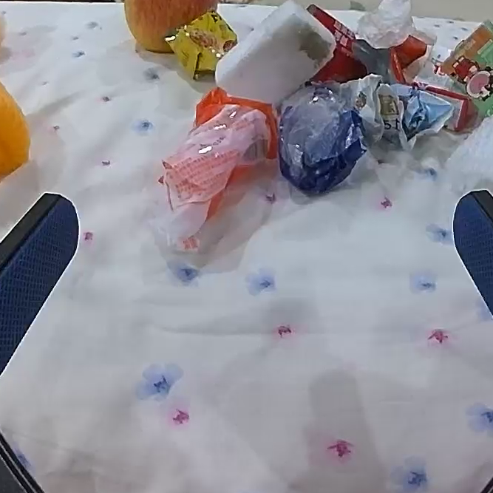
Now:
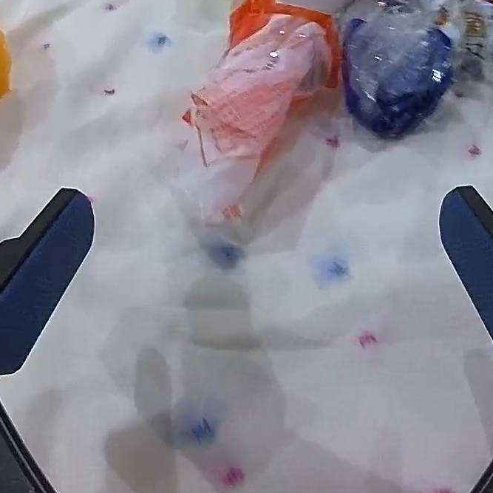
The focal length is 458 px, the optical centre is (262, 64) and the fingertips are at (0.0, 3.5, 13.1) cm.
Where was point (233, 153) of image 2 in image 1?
[189, 200]
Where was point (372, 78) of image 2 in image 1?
[298, 150]
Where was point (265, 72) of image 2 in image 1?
[215, 146]
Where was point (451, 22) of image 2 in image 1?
[368, 104]
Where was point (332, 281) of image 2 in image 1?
[261, 291]
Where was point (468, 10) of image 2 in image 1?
[382, 94]
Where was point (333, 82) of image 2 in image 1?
[272, 154]
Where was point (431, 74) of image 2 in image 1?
[343, 145]
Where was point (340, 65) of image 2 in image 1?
[277, 142]
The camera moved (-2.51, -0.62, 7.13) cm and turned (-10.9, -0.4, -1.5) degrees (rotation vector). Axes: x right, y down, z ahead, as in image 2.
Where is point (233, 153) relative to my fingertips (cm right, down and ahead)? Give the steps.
In image 1: (189, 200)
Lens distortion: too large to triangulate
Estimated depth: about 15.5 cm
Right of the camera = (x - centre x) * depth / focal length = (233 - 262) * 15.5 / 458 = -1.0 cm
Down from the camera = (y - centre y) * depth / focal length = (153 - 64) * 15.5 / 458 = 3.0 cm
Offset = (right, down, depth) - fingertips = (-1.0, 3.0, 15.5) - (0.0, 3.5, 13.1) = (-1.0, -0.5, 2.4) cm
Would closing now pinch that exact spot? no
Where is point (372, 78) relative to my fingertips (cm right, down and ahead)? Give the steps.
In image 1: (298, 150)
Lens distortion: small
With the camera's turn undone = (298, 150) rotated by (10.9, 0.4, 1.5) degrees = (299, 63)
Parallax in x = 299 - 372 = -73 px
Pixels from centre = 299 - 262 = 37 px
Depth = (focal length * move right - pixels from centre * move ahead) / parallax = (458 * (-2.51) - 37 * 7.13) / (-73) = (-1149.58 - 263.81) / (-73) = -1413.39 / (-73) = 19.4 cm
Right of the camera = (x - centre x) * depth / focal length = (372 - 262) * 19.4 / 458 = 4.7 cm
Down from the camera = (y - centre y) * depth / focal length = (78 - 64) * 19.4 / 458 = 0.6 cm
Offset = (right, down, depth) - fingertips = (4.7, 0.6, 19.4) - (0.0, 3.5, 13.1) = (4.7, -2.9, 6.3) cm
Would closing now pinch that exact spot? no
